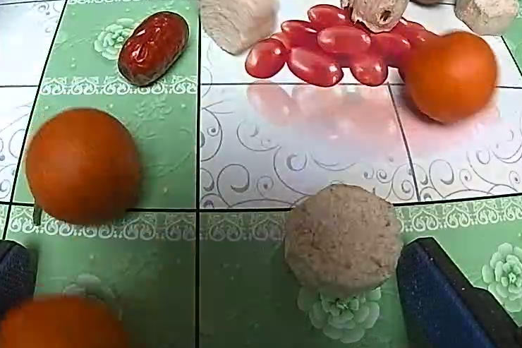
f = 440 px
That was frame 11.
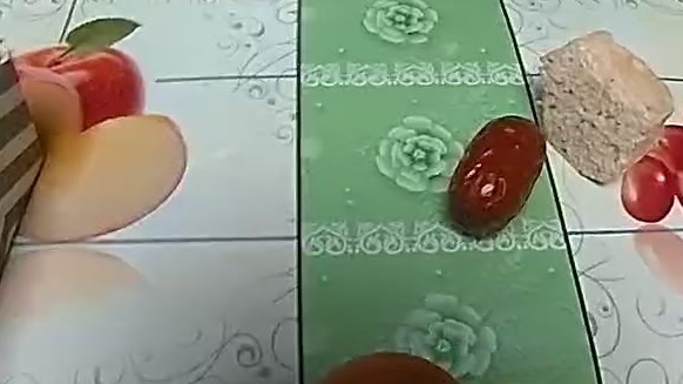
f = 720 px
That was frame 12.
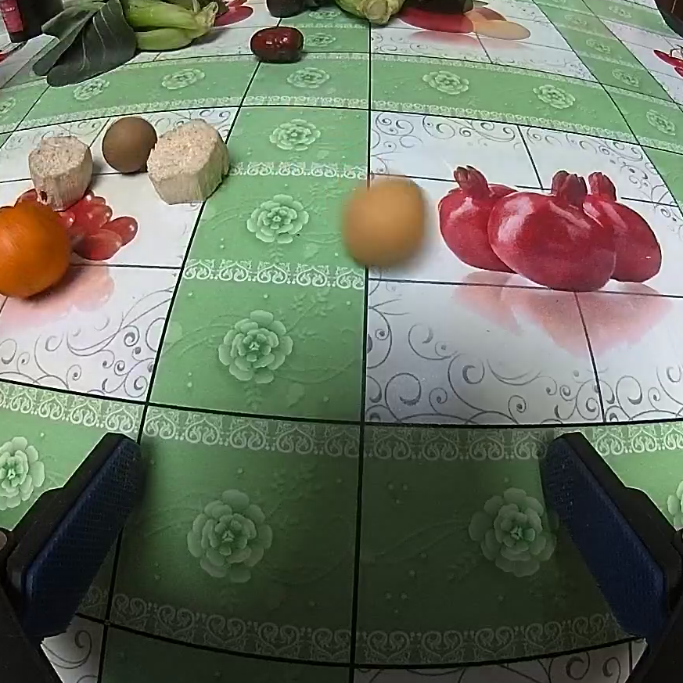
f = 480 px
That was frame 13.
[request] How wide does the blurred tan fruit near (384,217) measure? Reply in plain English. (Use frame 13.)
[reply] About 2.6 centimeters across.
